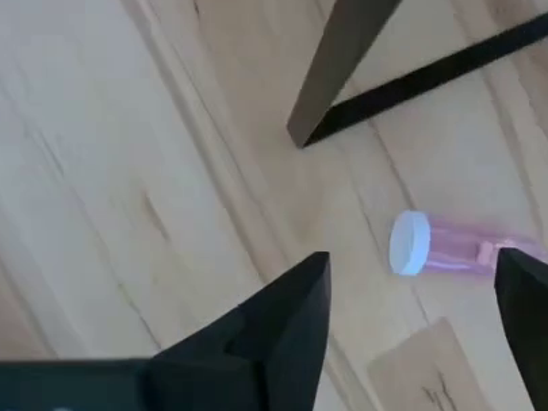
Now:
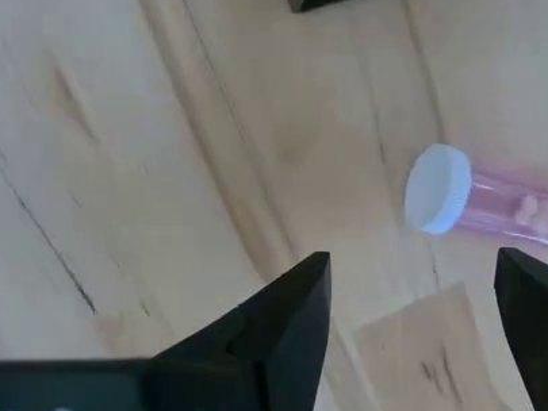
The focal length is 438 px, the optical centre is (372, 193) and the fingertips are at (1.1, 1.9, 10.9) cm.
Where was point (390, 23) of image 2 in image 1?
[365, 141]
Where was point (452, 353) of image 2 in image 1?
[449, 379]
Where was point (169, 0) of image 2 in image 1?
[216, 146]
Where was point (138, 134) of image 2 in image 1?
[198, 232]
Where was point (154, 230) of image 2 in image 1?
[210, 297]
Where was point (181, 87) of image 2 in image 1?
[226, 198]
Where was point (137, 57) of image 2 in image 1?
[196, 182]
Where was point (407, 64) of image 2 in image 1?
[379, 163]
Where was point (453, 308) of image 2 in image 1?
[443, 339]
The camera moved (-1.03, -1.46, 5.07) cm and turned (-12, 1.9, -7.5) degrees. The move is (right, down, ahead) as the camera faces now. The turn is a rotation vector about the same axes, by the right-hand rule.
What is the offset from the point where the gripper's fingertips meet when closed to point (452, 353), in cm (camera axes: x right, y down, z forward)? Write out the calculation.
In image 1: (449, 379)
Lens distortion: small
Without the rotation = (449, 379) rotated by (12, -1.9, 7.5) degrees = (412, 285)
Parallax in y = 285 − 353 = -68 px
Pixels from centre = 285 − 193 = 92 px
Depth = (focal length × move down − pixels from centre × move ahead) ÷ parallax = (438 × (-1.46) − 92 × 5.07) ÷ (-68) = (-639.48 − 466.44) ÷ (-68) = -1105.92 ÷ (-68) = 16.3 cm
Right of the camera = (x − centre x) × depth ÷ focal length = (452 − 372) × 16.3 ÷ 438 = 3.0 cm
Down from the camera = (y − centre y) × depth ÷ focal length = (353 − 193) × 16.3 ÷ 438 = 6.0 cm
Offset = (right, down, depth) − fingertips = (3.0, 6.0, 16.3) − (1.1, 1.9, 10.9) = (1.9, 4.1, 5.4) cm
Between the fingers? no
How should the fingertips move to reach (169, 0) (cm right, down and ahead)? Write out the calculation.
In image 1: (216, 146)
Lens distortion: small
Without the rotation = (216, 146) rotated by (12, -1.9, 7.5) degrees = (205, 26)
Parallax in x = 205 − 169 = 36 px
Pixels from centre = 205 − 372 = -167 px
Depth = (focal length × move right − pixels from centre × move ahead) ÷ parallax = (438 × (-1.03) − (-167) × 5.07) ÷ 36 = (-451.14 − (-846.69)) ÷ 36 = 395.55 ÷ 36 = 11.0 cm
Right of the camera = (x − centre x) × depth ÷ focal length = (169 − 372) × 11.0 ÷ 438 = -5.1 cm
Down from the camera = (y − centre y) × depth ÷ focal length = (0 − 193) × 11.0 ÷ 438 = -4.8 cm
Offset = (right, down, depth) − fingertips = (-5.1, -4.8, 11.0) − (1.1, 1.9, 10.9) = (-6.2, -6.7, 0.1) cm
Between the fingers? no
